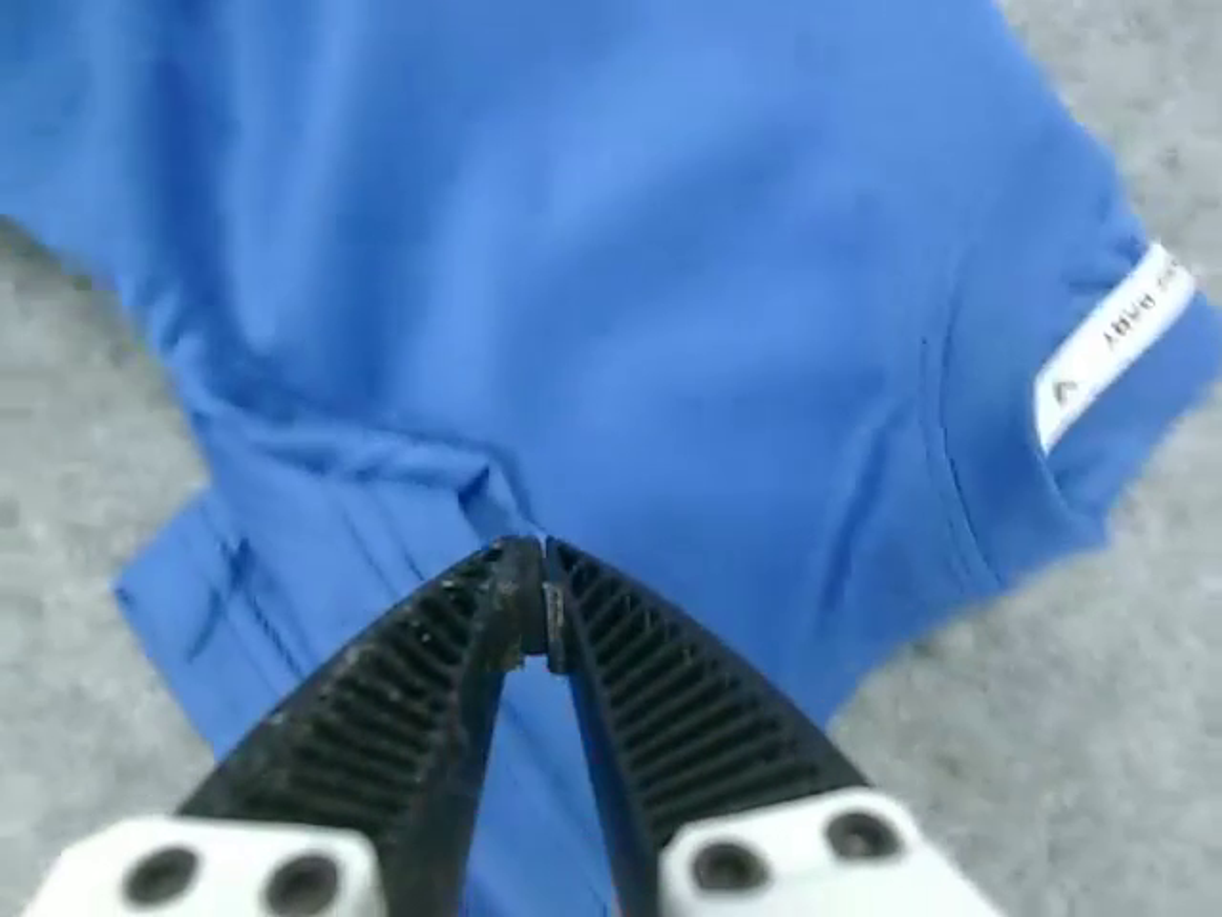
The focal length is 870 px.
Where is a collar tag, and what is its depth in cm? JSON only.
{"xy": [1117, 337], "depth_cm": 18.3}
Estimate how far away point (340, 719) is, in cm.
9.2
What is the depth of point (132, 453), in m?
0.155
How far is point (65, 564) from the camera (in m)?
0.155
